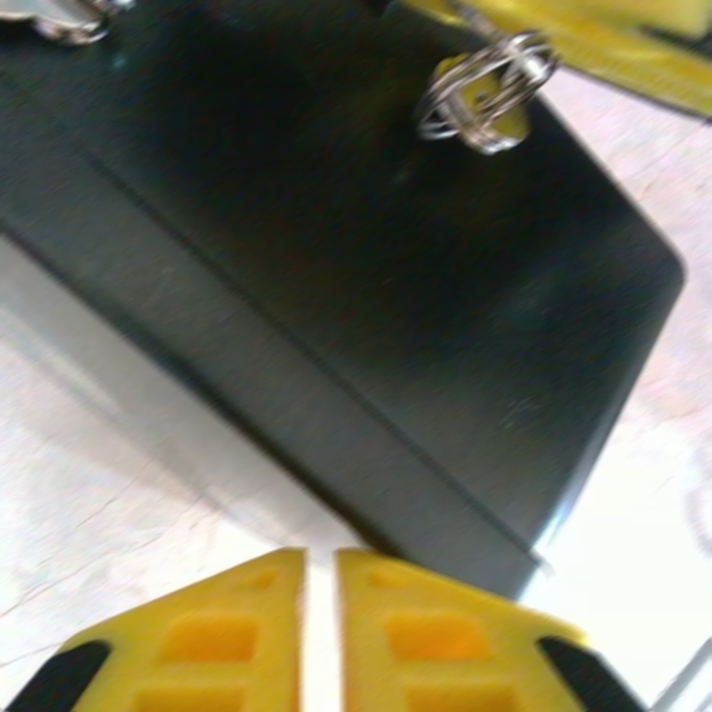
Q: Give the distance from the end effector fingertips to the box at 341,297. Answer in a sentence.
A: I estimate 4.5 cm.
